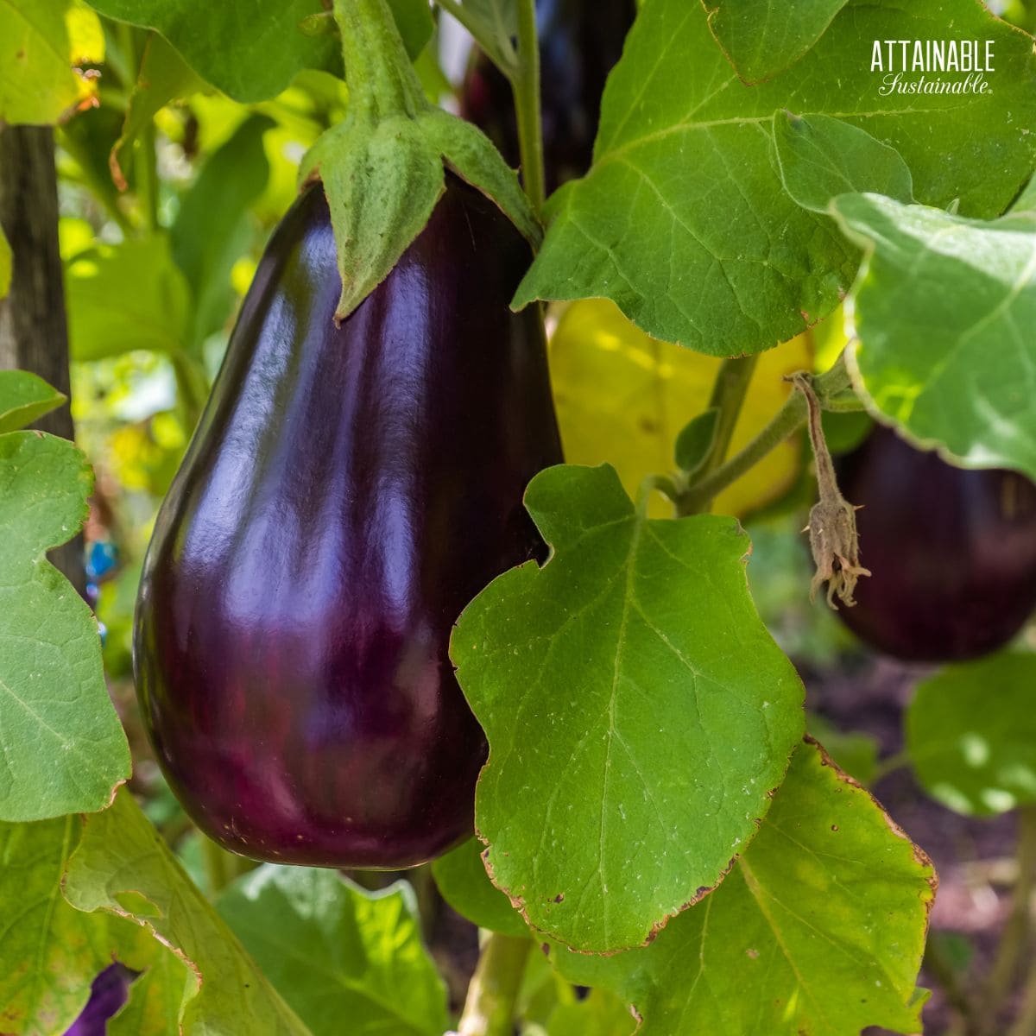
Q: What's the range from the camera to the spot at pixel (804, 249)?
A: 0.414 metres
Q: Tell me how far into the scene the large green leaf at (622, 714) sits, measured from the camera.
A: 0.417 metres
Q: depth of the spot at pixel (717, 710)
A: 0.414 metres
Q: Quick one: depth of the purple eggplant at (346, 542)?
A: 0.415 metres
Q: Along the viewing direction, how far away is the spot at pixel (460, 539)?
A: 0.423 metres
